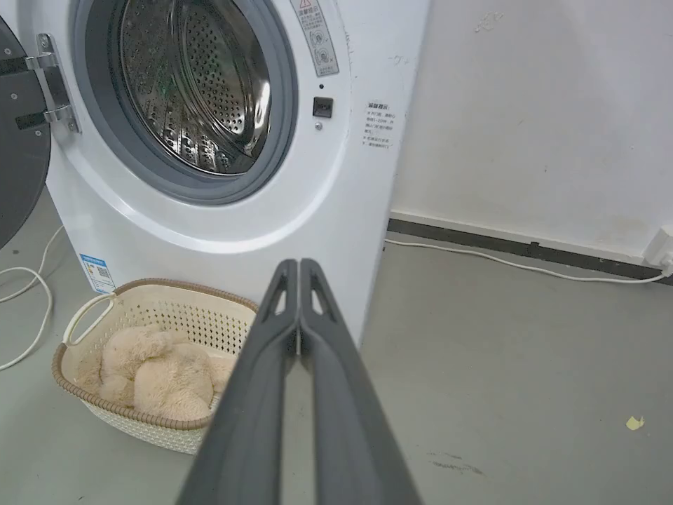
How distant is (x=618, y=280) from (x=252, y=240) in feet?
3.18

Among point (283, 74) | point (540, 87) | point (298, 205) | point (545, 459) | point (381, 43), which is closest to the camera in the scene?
point (381, 43)

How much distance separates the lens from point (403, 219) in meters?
1.05

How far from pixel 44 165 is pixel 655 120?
116.9cm

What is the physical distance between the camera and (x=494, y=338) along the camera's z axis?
78.8 cm

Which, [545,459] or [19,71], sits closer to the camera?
[19,71]

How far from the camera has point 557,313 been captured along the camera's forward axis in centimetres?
86.7

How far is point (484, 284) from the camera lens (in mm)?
930

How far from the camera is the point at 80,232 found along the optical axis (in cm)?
60.9

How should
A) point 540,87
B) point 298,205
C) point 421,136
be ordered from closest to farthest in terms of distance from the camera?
point 298,205, point 540,87, point 421,136

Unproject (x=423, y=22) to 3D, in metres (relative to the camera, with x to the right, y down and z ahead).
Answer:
(0.077, -0.206, 0.315)

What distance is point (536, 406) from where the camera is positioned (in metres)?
0.67

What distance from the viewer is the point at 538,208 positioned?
946 millimetres

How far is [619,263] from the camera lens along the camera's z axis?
38.18 inches

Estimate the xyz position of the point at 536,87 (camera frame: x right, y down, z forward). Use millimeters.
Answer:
(432, -359, 793)

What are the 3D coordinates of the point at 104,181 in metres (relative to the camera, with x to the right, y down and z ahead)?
(-0.395, -0.122, 0.539)

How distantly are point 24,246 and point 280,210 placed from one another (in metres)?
0.91

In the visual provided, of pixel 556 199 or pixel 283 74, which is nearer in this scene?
pixel 283 74

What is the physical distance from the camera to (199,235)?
553mm

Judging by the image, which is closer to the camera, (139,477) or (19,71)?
(19,71)

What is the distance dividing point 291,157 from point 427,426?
0.50 m

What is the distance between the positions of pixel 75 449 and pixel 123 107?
1.823 feet

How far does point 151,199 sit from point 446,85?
69.7 centimetres
